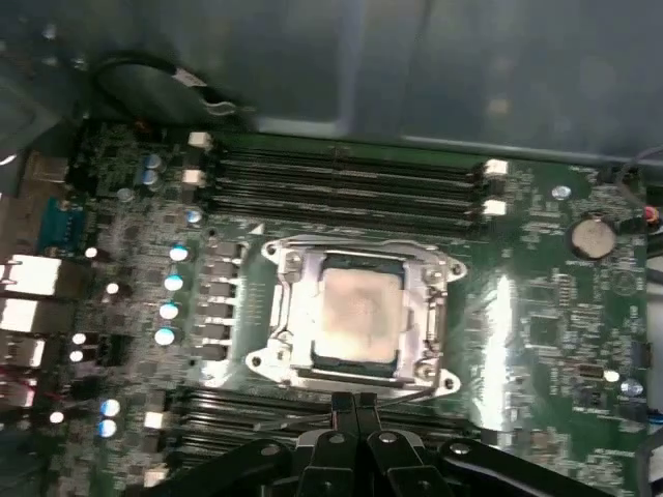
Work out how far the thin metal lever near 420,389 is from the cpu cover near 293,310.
Around 0.071m.

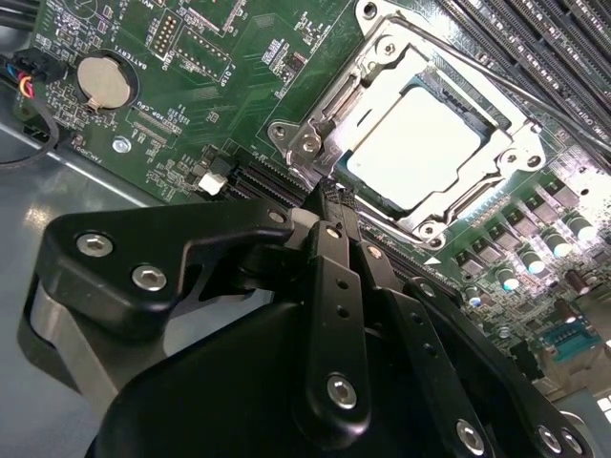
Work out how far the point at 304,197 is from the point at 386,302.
Around 0.087m.

